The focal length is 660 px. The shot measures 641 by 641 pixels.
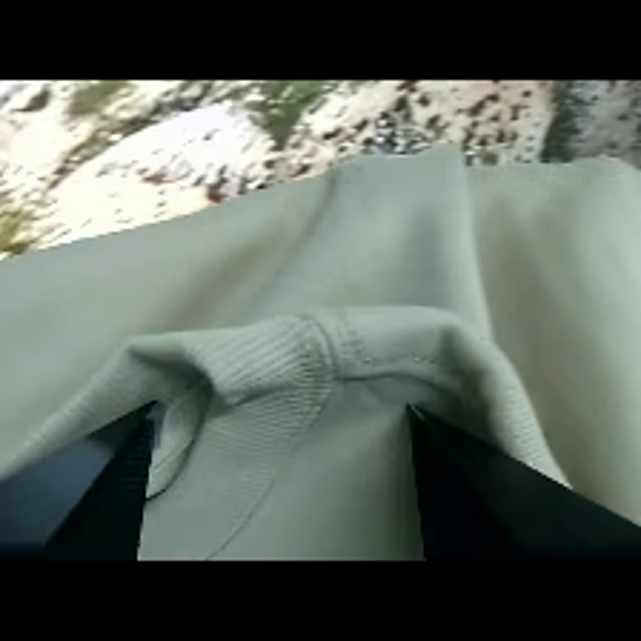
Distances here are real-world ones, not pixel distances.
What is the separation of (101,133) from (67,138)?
0.012 metres

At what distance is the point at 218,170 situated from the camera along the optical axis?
0.235m

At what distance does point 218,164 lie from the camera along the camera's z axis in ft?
0.770

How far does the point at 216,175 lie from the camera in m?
0.235

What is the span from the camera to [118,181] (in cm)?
22.8

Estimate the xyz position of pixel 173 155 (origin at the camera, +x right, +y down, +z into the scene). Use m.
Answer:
(-0.037, -0.070, 0.231)

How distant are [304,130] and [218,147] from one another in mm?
33

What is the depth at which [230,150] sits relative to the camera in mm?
235

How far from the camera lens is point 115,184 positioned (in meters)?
0.228

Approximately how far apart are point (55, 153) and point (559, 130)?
193mm

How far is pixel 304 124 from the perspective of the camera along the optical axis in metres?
0.241

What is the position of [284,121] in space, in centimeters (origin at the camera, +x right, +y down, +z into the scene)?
(0.2, -8.5, 23.9)

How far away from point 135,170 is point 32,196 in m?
0.036

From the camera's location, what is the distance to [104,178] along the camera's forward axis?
227 millimetres

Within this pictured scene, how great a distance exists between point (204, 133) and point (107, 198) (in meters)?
0.042

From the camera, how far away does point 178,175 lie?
0.761 feet

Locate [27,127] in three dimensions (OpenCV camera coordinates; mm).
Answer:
(-84, -76, 220)
